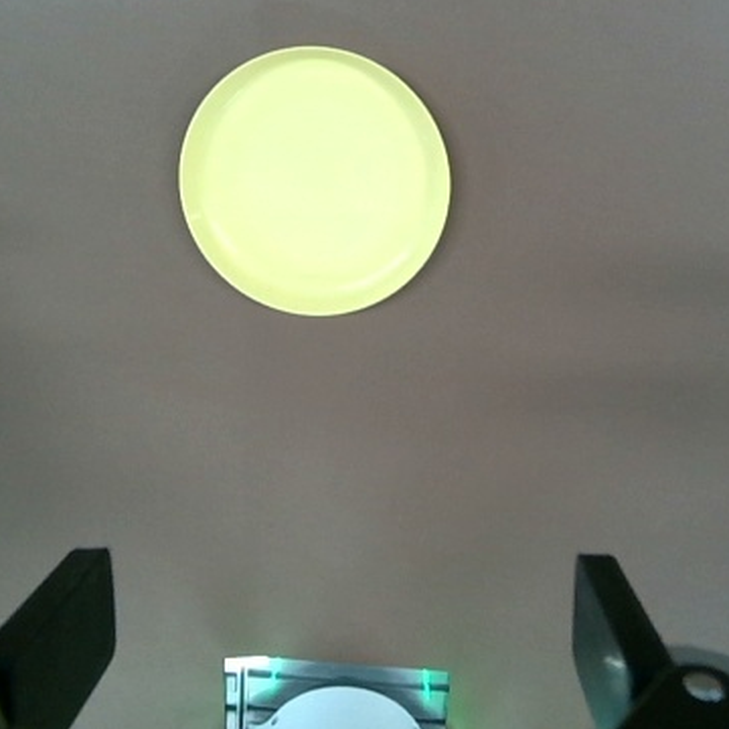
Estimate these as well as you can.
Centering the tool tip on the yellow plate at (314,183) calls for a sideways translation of 4.8 cm left.
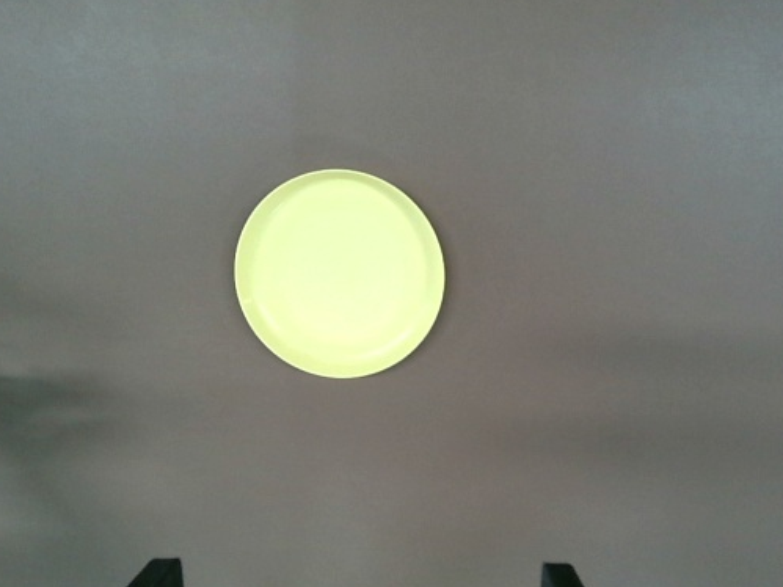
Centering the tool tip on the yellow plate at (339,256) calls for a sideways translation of 4.7 cm left.
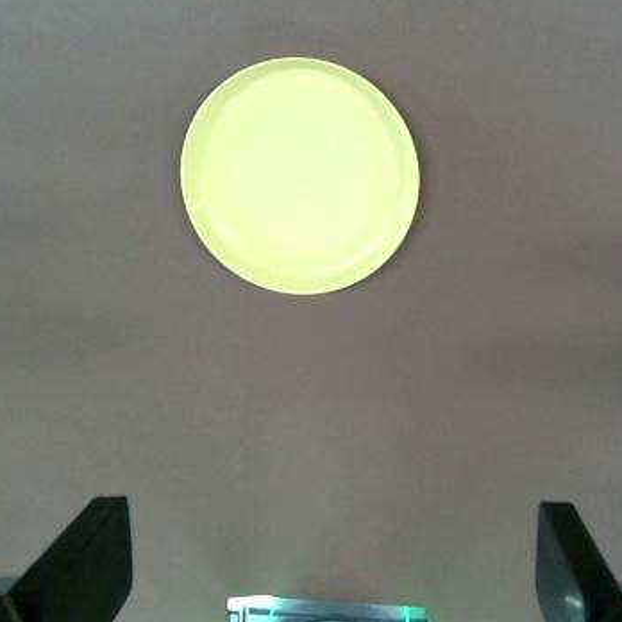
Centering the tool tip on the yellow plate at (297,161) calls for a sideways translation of 5.6 cm left.
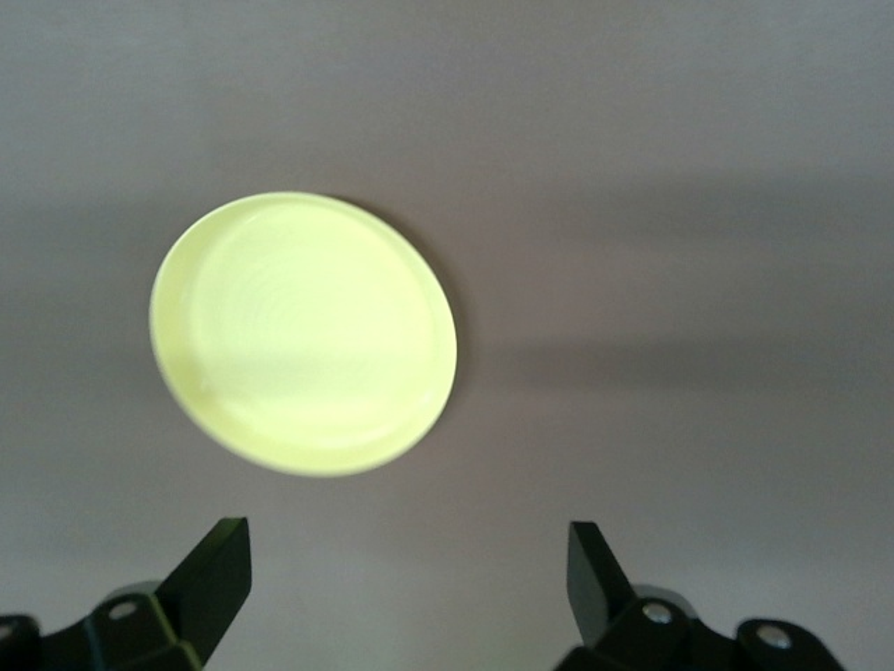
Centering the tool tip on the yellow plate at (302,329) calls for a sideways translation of 8.0 cm left.
